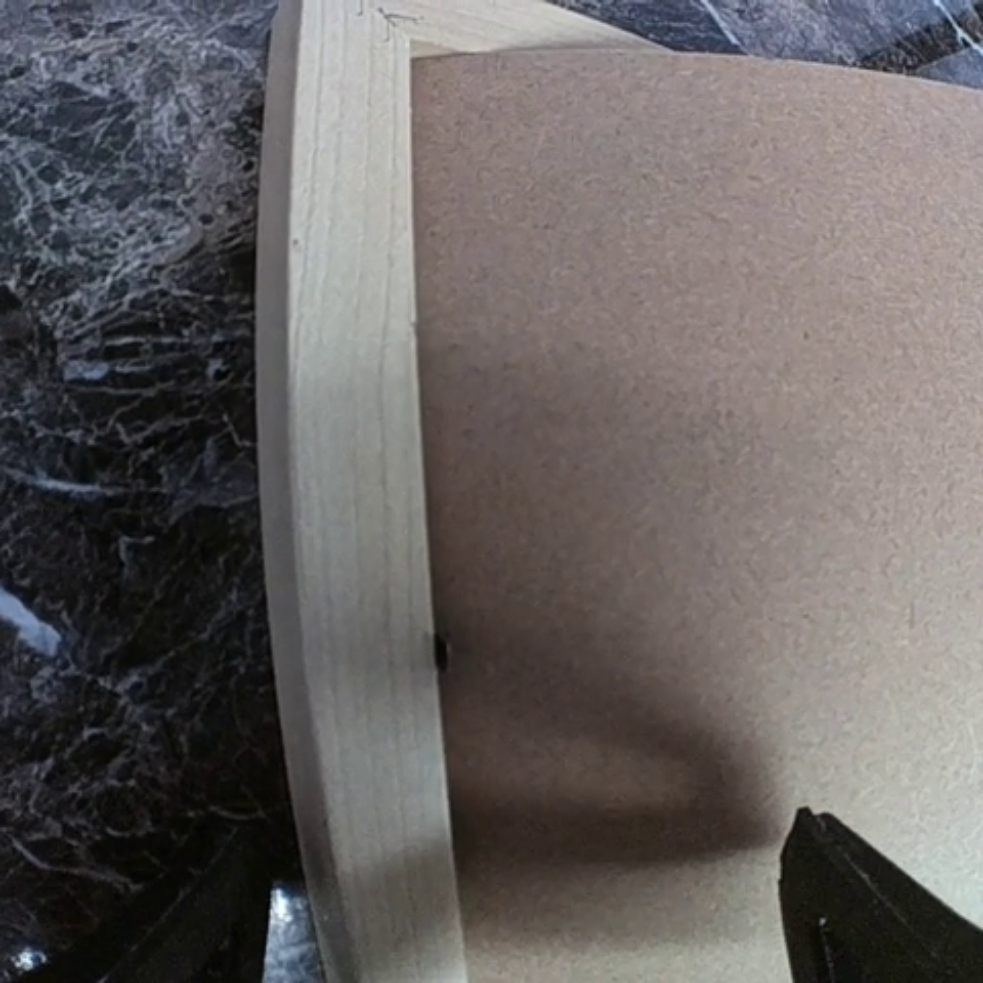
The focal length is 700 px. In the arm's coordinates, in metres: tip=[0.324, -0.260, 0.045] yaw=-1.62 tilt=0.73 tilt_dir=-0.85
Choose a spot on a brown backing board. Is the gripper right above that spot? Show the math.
Brown backing board: pixel (803, 394)
Going straight down, the gripper lands at: (501, 849)
Offset right in the image ≈ 0.041 m
Offset up in the image ≈ 0.069 m
Image right, in the arm's axes = (cos(yaw), sin(yaw)) = (cos(-1.62), sin(-1.62)) = (-0.049, -0.999)
Image up, in the arm's axes = (-sin(yaw), cos(yaw)) = (0.999, -0.049)
Move = offset right × image right + offset up × image up = 0.041 × (-0.049, -0.999) + 0.069 × (0.999, -0.049) = (0.067, -0.044) m
New position = tip + move = (0.324, -0.260) + (0.067, -0.044) = (0.391, -0.304) m
Length of the move = √(0.067² + (-0.044)²) = 0.080 m
Lined up (within 0.02 m)? 0.080 ≥ 0.02, so no
